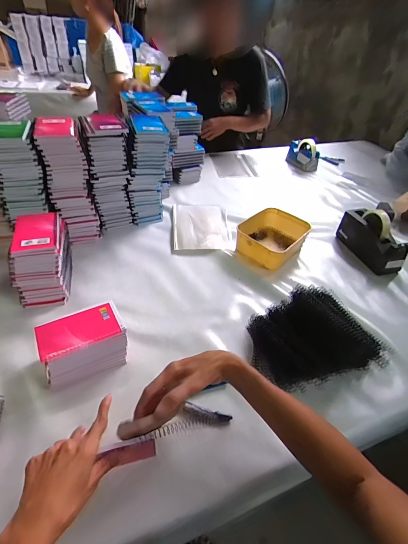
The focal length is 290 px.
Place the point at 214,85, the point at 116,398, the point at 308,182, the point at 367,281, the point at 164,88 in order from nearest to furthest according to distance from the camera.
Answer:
the point at 116,398
the point at 367,281
the point at 308,182
the point at 214,85
the point at 164,88

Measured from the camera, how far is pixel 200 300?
692 mm

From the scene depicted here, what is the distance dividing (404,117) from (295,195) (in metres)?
1.016

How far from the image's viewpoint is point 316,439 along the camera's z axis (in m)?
0.370

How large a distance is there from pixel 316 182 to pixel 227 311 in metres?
0.790

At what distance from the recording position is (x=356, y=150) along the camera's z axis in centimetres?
183.7

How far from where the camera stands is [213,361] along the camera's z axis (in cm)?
40.4

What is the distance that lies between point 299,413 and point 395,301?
51.3 cm

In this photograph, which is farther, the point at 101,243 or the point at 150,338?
the point at 101,243

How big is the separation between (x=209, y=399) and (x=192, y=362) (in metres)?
0.136

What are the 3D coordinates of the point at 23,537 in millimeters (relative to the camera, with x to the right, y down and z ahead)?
(-170, 249, 270)

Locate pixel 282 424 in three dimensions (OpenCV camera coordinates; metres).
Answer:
(0.107, 0.209, 0.393)

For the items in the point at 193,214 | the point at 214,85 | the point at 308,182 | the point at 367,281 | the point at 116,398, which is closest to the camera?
the point at 116,398

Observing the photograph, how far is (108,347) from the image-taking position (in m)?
0.509

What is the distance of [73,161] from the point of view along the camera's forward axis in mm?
694

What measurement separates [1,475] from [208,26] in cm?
188.8

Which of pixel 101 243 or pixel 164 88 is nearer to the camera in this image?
pixel 101 243

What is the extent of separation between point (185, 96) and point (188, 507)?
63.91 inches

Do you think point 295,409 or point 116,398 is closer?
point 295,409

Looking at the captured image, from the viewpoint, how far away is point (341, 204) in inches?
44.18

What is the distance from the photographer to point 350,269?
2.559 feet

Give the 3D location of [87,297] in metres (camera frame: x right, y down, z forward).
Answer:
(-0.268, 0.059, 0.659)

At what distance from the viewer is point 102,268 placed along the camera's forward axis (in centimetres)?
73.8
